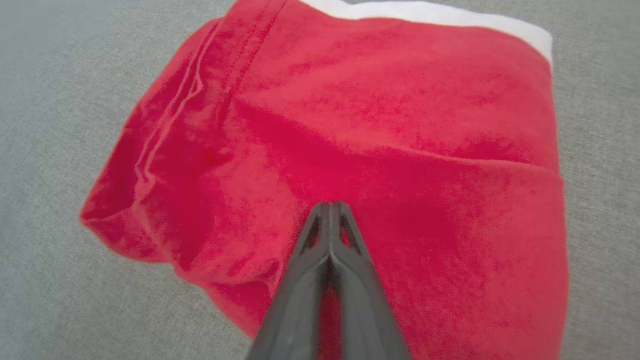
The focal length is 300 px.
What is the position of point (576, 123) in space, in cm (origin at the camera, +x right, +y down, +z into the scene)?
(13.0, -2.9, 13.8)

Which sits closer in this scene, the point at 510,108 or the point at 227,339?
the point at 510,108

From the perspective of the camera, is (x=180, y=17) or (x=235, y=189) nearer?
(x=235, y=189)

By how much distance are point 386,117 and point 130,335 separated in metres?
0.168

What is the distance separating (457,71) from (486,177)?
1.86 inches

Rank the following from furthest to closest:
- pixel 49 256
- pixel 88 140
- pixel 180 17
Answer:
pixel 180 17 → pixel 88 140 → pixel 49 256

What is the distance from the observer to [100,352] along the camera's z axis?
15.2cm

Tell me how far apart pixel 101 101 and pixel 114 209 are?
0.148 metres

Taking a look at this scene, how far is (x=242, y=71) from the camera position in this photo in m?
0.137

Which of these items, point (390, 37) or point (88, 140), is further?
point (88, 140)

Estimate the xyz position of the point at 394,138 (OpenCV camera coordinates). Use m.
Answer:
(0.029, -0.016, 0.114)

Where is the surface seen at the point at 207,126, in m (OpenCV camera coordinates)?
(-0.047, -0.023, 0.129)

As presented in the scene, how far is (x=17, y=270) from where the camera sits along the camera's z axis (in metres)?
0.191

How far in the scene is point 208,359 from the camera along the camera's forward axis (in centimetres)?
13.5

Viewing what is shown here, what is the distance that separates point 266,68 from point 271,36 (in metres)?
0.018

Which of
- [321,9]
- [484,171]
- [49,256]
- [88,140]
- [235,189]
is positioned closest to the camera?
[484,171]

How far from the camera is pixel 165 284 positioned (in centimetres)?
15.5

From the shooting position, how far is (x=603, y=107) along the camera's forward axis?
13.9 cm

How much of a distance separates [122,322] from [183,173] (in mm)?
98

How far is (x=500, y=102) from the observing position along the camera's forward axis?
112mm

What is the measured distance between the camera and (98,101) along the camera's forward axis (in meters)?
0.231

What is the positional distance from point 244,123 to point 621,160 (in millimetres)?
175

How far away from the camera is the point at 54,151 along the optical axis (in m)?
0.221
